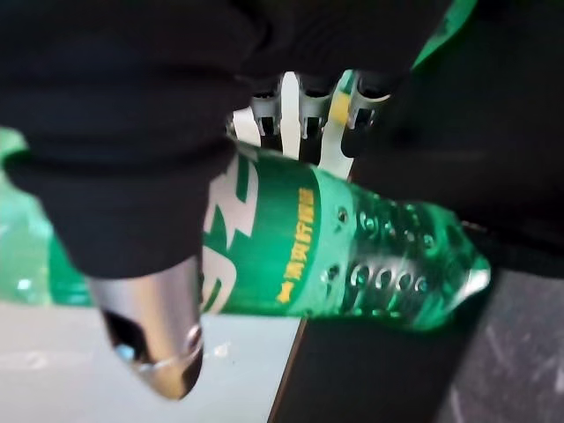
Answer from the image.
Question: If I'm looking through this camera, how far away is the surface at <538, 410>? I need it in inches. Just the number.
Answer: 4.7

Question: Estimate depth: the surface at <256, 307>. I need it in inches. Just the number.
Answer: 4.0

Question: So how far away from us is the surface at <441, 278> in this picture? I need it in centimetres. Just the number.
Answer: 12.5

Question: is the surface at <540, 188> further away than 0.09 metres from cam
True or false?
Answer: True

